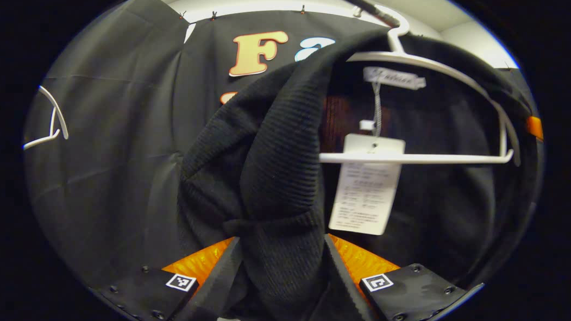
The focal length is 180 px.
- Checking: how far is point (166,53) from my camera right now (cm)?
- 60 cm.
- What is the distance between point (368,164) and point (166,53), measured point to point (cm)?
- 109 cm.
- How far is point (231,152) from point (267,129) (cm)?
- 4 cm.
- Which one is farther, camera-wise: point (267,129) or point (411,139)?
- Point (411,139).
- What's the distance between point (328,155) and point (411,139) (cm)?
- 8 cm.
- How far off is point (328,155) from whoever took this picture (cm)?
- 13 cm.
- What's the distance to point (231,152) from the camera position (cm)?
- 13 cm.
